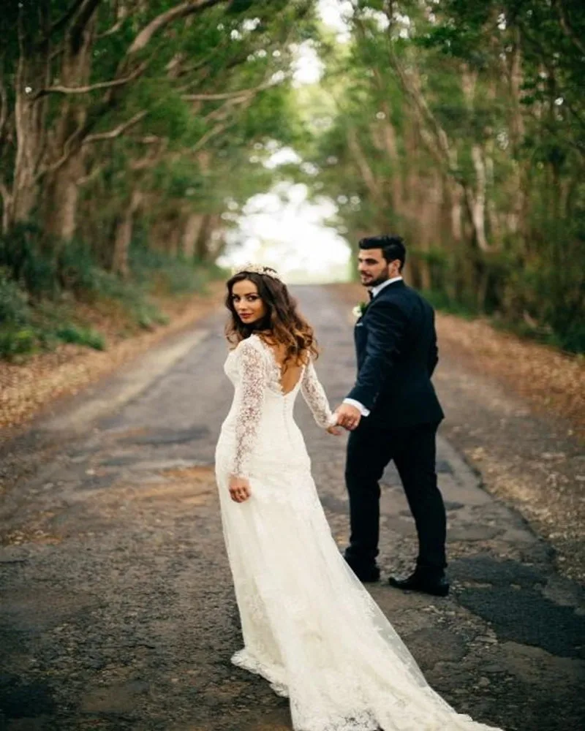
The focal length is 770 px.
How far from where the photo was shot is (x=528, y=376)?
1349 centimetres

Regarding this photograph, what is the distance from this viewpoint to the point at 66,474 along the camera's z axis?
7.45 m

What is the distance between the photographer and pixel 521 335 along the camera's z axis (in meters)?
18.0

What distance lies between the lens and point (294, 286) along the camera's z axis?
53.5m

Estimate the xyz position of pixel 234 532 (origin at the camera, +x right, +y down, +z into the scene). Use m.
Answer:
(-0.30, 0.86, 3.94)

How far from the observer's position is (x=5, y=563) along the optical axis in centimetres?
524

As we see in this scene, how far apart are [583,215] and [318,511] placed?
38.0 feet

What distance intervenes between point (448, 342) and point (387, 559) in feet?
45.4

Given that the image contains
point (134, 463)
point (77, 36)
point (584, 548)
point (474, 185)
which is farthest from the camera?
point (474, 185)

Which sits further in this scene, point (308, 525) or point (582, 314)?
point (582, 314)

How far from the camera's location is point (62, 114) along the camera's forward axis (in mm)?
15945

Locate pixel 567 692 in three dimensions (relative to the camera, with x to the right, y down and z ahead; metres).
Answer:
(1.29, 1.54, 3.61)

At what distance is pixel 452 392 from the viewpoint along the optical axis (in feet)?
39.5

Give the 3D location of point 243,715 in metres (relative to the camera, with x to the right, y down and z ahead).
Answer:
(-0.22, 1.57, 3.45)

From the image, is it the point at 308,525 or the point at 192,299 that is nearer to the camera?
the point at 308,525

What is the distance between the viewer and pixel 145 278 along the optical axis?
28.0 metres

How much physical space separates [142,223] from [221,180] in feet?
11.8

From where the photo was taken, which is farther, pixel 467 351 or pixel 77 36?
pixel 467 351

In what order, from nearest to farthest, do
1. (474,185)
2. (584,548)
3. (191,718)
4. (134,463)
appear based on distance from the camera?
(191,718), (584,548), (134,463), (474,185)

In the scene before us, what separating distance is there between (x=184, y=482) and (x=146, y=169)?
19.7m

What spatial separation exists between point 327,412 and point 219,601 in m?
1.36

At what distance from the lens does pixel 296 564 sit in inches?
149

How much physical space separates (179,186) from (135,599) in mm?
23386
